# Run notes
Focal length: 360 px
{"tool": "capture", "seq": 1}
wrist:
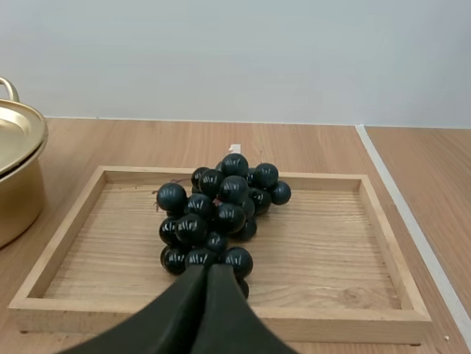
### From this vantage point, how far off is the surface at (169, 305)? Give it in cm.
The camera sees the surface at (169, 305) at a depth of 8.3 centimetres.

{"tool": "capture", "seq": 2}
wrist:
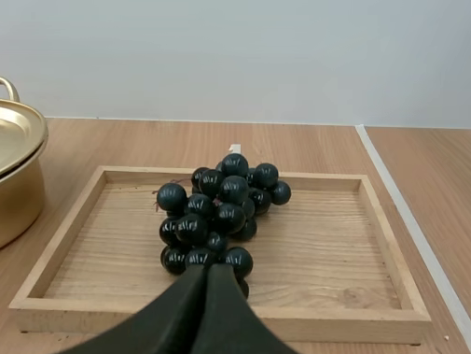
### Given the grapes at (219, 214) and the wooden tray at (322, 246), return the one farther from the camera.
In terms of distance to the camera, between the grapes at (219, 214) and the wooden tray at (322, 246) the larger belongs to the wooden tray.

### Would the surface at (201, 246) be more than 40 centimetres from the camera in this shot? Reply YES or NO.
NO.

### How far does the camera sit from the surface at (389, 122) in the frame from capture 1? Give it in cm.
The range from the camera to the surface at (389, 122) in the frame from capture 1 is 48.2 centimetres.

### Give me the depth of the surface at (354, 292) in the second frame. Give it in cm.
The distance from the camera to the surface at (354, 292) in the second frame is 25.3 centimetres.

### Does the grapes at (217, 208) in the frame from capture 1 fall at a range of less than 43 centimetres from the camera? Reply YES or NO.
YES.

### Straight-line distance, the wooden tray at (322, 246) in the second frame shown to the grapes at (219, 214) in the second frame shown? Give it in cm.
The distance of the wooden tray at (322, 246) in the second frame shown from the grapes at (219, 214) in the second frame shown is about 9.6 centimetres.

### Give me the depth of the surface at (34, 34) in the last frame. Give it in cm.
The z-distance from the camera to the surface at (34, 34) in the last frame is 43.6 centimetres.

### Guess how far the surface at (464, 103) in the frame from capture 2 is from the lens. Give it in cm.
Relative to the camera, the surface at (464, 103) in the frame from capture 2 sits at a depth of 46.1 centimetres.

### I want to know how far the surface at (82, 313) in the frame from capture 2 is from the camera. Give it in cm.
The camera sees the surface at (82, 313) in the frame from capture 2 at a depth of 22.6 centimetres.

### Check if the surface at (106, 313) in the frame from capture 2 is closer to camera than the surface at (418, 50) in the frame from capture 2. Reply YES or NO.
YES.

